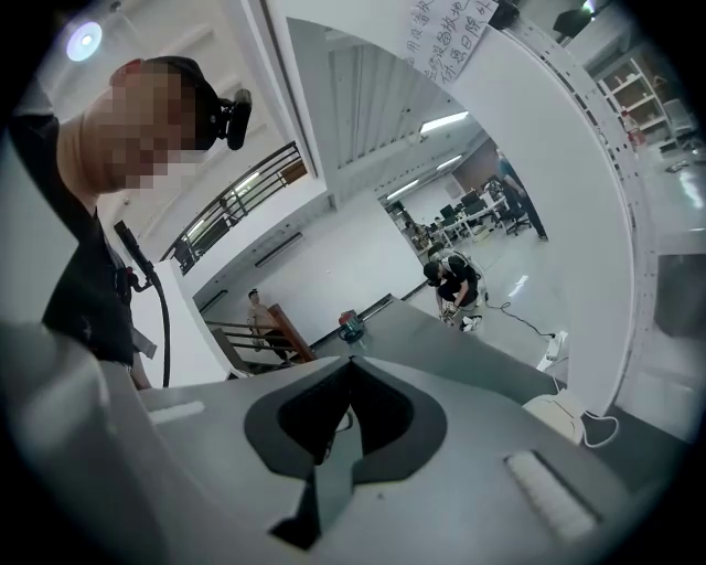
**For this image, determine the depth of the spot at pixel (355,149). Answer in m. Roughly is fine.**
2.32 meters.

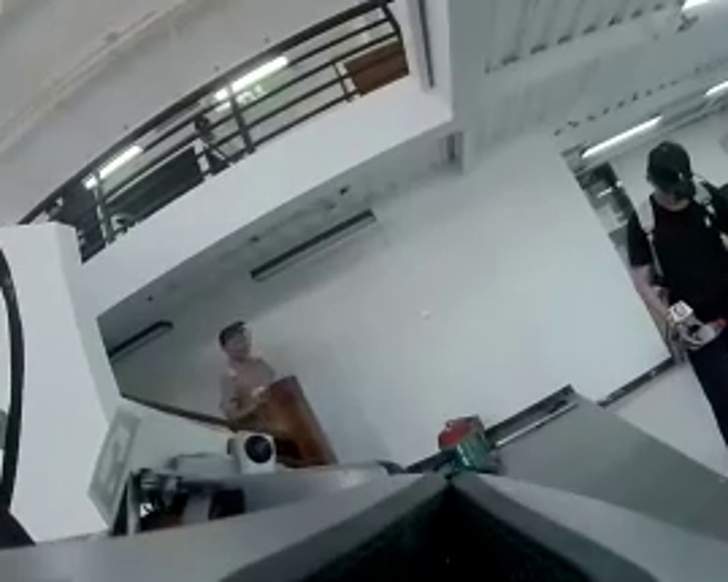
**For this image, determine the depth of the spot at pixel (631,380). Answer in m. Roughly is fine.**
3.28 meters.

